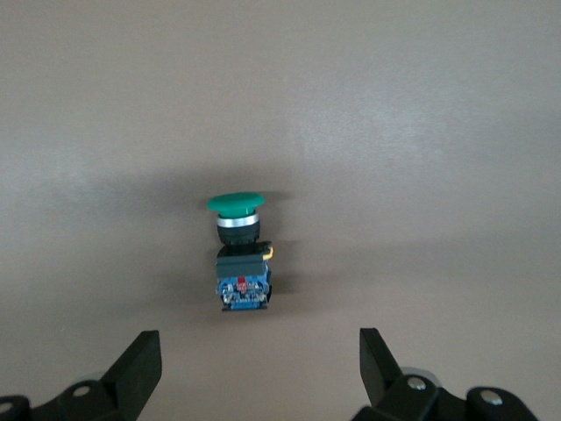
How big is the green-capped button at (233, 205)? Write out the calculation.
Actual size ≈ 3.6 cm
Edge pixels: (211, 209), (264, 200)
Size in pixels = √((264 − 211)² + (209 − 200)²) = 54 px
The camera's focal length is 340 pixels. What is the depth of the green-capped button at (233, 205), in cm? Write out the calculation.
Depth = focal length × actual size ÷ size in pixels = 340 × 3.6 ÷ 54 = 22.7 cm
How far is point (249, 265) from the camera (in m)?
0.226
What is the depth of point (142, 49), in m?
0.234
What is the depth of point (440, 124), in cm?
23.6
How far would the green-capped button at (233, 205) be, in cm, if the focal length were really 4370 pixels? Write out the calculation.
Depth = focal length × actual size ÷ size in pixels = 4370 × 3.6 ÷ 54 = 291.3 cm
